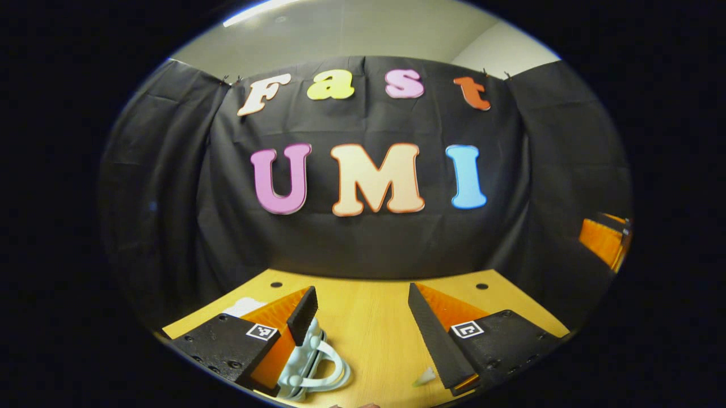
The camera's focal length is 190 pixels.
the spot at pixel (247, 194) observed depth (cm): 72
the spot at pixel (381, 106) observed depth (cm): 65
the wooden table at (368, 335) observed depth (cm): 37
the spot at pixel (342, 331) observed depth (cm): 39
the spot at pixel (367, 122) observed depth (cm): 66
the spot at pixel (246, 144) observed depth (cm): 69
